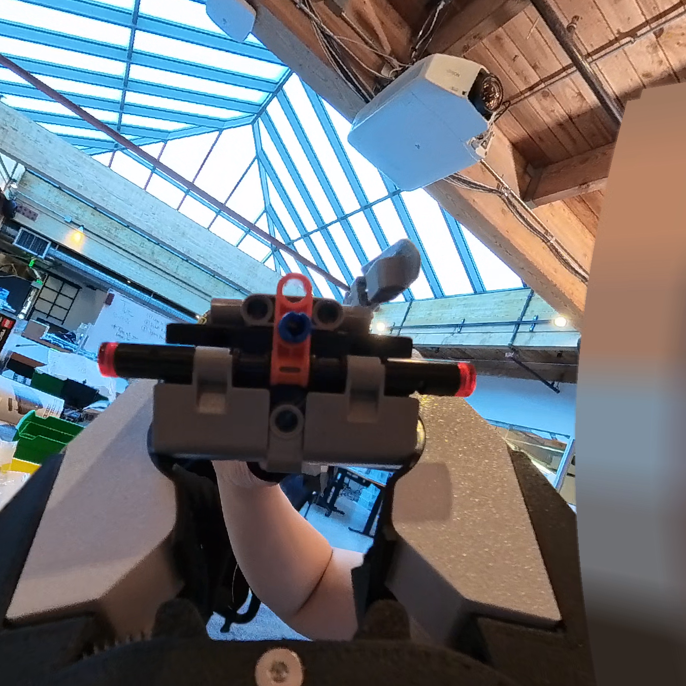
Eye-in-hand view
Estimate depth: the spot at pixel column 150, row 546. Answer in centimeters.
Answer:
6.2 cm
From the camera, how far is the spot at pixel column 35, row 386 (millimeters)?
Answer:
1366 mm
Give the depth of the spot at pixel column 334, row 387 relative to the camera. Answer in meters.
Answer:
0.091 m
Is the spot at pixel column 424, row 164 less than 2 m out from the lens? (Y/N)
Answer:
N
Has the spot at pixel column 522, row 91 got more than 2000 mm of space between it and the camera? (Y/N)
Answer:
Y
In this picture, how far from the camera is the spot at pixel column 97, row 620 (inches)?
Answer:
2.1 in
